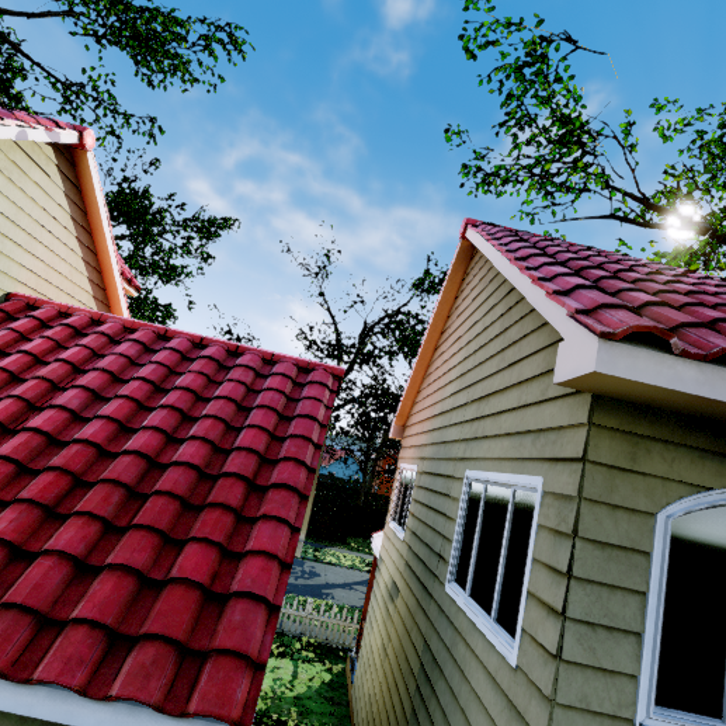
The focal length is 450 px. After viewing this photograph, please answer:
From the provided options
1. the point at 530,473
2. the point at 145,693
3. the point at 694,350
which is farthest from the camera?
the point at 530,473

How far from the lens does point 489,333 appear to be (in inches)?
230

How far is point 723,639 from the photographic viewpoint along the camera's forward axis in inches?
114

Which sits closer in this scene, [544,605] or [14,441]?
[544,605]

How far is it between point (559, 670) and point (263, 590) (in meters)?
2.34

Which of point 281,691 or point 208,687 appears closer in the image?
point 208,687

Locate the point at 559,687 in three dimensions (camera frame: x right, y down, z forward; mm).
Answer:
(1210, 2004, 2697)

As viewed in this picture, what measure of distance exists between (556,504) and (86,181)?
8.94 m

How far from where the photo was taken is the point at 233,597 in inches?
147

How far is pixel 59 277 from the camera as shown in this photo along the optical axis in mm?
7996

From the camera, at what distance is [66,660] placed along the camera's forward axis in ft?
10.0

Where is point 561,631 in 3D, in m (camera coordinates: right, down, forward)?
(1.25, 1.70, 2.79)

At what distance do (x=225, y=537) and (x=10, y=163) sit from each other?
248 inches

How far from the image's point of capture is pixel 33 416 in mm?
5017

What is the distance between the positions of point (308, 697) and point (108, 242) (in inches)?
415

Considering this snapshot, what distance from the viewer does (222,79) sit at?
16887 mm

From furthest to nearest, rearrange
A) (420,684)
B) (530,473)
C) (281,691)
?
(281,691) → (420,684) → (530,473)

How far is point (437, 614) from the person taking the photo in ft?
17.0

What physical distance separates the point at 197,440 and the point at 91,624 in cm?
214

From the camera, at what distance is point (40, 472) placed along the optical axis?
4428 mm

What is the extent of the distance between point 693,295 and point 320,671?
11505 millimetres

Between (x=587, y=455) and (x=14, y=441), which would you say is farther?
(x=14, y=441)

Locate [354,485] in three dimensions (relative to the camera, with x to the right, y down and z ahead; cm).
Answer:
(-142, 2068, 7432)
